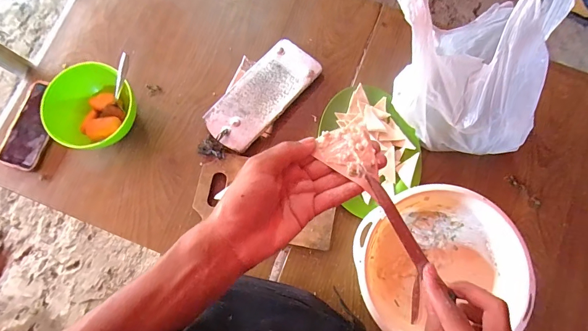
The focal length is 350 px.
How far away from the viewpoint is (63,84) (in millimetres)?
601

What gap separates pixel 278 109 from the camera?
2.137 ft

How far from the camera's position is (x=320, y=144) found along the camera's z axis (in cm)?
31.8

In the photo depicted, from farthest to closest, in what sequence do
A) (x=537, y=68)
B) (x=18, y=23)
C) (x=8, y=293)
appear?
1. (x=18, y=23)
2. (x=8, y=293)
3. (x=537, y=68)

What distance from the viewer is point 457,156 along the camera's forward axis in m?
0.631

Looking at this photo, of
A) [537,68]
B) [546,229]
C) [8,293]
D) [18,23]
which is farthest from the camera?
[18,23]

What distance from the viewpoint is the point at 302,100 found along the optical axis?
678 mm

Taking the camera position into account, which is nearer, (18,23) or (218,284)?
(218,284)

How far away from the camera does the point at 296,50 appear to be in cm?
68.1

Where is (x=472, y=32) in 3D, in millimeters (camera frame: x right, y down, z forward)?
(304, -226, 595)

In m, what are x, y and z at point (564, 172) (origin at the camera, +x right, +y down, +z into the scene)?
(0.488, 0.013, 0.631)

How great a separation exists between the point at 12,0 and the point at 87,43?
1.252 m

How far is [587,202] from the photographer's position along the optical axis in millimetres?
618

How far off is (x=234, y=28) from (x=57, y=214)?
1143 mm

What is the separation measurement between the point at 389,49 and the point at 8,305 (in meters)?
1.552

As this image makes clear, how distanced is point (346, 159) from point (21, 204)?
1.543m

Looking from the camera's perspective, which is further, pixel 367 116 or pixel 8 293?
pixel 8 293

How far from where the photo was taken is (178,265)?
0.898 feet

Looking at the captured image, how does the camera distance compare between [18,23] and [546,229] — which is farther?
[18,23]

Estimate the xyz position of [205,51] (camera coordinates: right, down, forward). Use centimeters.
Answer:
(-17.6, -22.6, 69.5)

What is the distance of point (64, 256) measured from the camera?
1.333m

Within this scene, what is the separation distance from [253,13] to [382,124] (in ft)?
1.147

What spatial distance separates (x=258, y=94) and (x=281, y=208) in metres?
0.399
